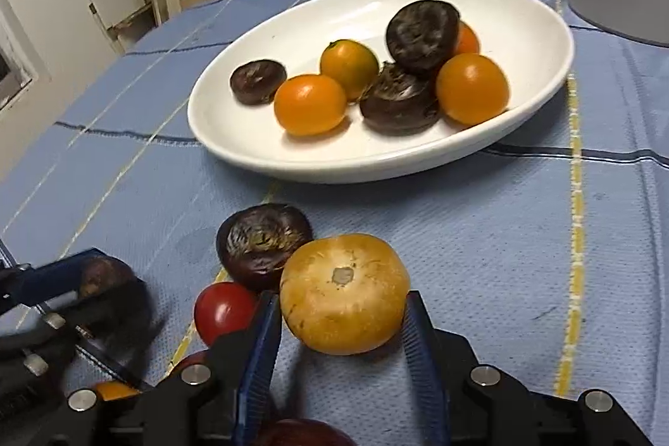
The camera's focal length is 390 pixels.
Is less or more of the white plate at (521, 33) found on the photo's right half than on its left half?
More.

If arms enter from the left and right edges of the photo and the nearer arm always does the grasp, should the left arm take the smooth orange at (471, 87)?
No.

To shrink the gap between the smooth orange at (471, 87) and the yellow-tan round fruit at (345, 287), which way in the picture should the smooth orange at (471, 87) be slid, right or left?
Left.

A crop window starts centred on the image; to bring it closer to the white plate at (521, 33), should it slide right or left?
Right.

If two balls were rolled at equal speed straight from the camera, one to the yellow-tan round fruit at (345, 287) and one to the smooth orange at (471, 87), which object would be hit later, the yellow-tan round fruit at (345, 287) or the smooth orange at (471, 87)?
The smooth orange.

If a level laser beam moves downward across the image from its top, which of the smooth orange at (471, 87) or the yellow-tan round fruit at (345, 287) does it cross first?
The smooth orange.

